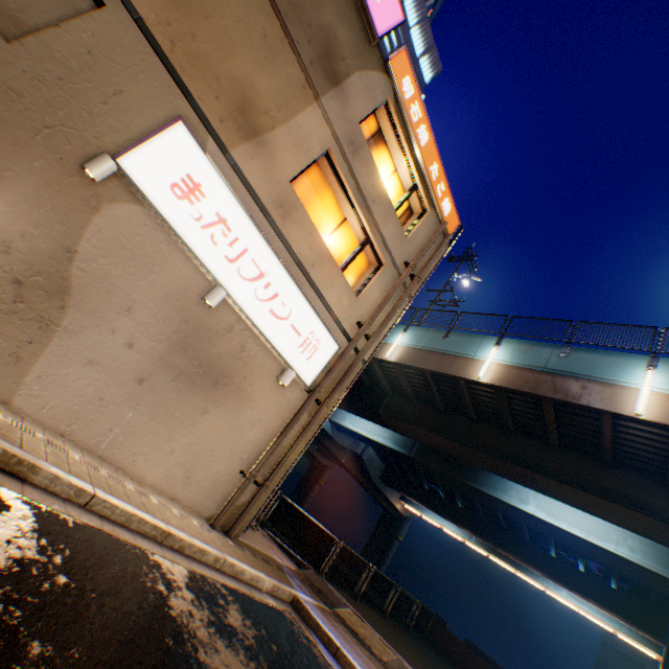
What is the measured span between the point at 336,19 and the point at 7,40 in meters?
6.81

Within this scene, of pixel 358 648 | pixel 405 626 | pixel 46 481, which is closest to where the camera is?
pixel 46 481

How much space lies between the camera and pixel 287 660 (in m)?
4.87

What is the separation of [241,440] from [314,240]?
5.25 meters

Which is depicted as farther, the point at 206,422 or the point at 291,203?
the point at 291,203

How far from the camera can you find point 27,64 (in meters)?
4.82

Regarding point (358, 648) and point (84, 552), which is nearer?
point (84, 552)

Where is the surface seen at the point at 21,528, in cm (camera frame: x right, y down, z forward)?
(-309, 191, 330)

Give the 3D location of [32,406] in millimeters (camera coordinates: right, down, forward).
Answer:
(-4807, 1141, 5332)

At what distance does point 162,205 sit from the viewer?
5996mm

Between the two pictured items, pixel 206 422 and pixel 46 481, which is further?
pixel 206 422

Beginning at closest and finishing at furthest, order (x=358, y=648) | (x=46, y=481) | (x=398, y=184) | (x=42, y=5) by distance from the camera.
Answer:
(x=46, y=481) → (x=42, y=5) → (x=358, y=648) → (x=398, y=184)

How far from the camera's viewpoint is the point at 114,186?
5684mm

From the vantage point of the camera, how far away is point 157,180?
589 cm

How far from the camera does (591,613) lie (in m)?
25.2

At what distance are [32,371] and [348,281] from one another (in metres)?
7.63

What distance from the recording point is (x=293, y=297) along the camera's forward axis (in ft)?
26.6

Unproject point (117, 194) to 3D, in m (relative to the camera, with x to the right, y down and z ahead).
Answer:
(-3.71, -2.39, 5.73)

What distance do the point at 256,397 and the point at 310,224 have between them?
14.8ft

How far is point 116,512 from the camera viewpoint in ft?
15.8

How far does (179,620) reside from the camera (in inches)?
150

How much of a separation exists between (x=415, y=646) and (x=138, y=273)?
14.5 m

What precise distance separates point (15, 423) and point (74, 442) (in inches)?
46.4
